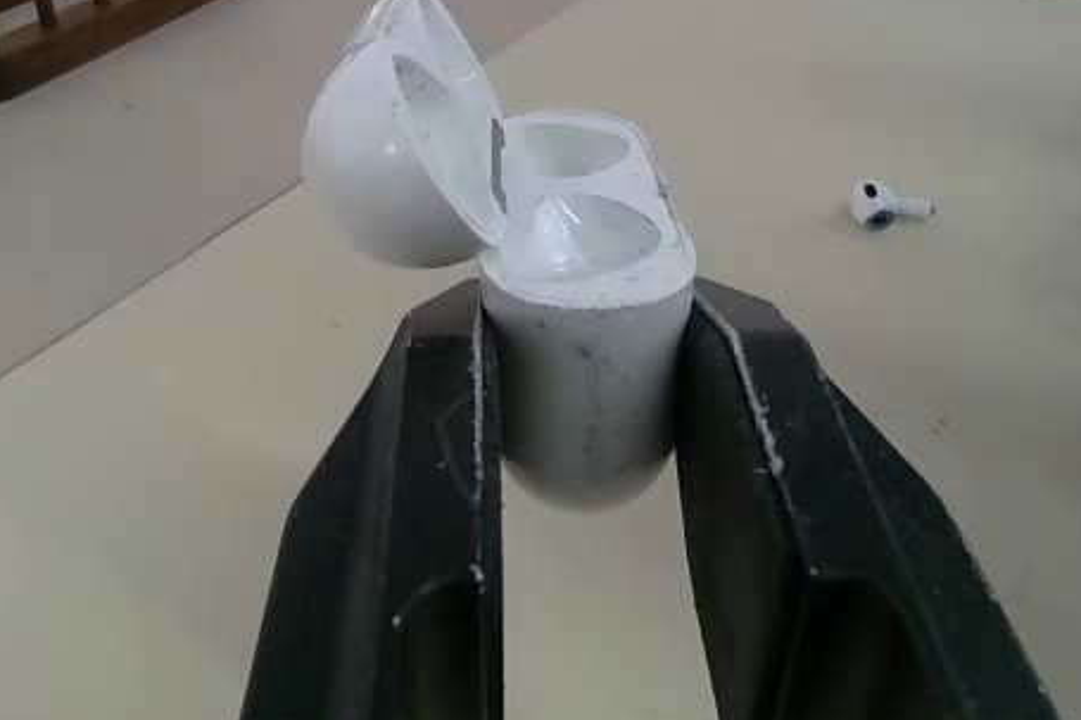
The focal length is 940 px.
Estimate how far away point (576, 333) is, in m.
0.081
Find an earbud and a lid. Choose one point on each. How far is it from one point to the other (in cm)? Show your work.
Earbud: at (877, 205), depth ≈ 30.5 cm
Lid: at (402, 134), depth ≈ 8.3 cm
Gap in the image plane ≈ 13.1 cm
Depth gap = 30.5 − 8.3 = 22.2 cm
Straight-line distance = √(gap in the image plane² + depth gap²) = √(13.1² + 22.2²) = 25.8 cm
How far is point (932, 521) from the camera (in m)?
0.065
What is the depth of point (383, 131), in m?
0.084
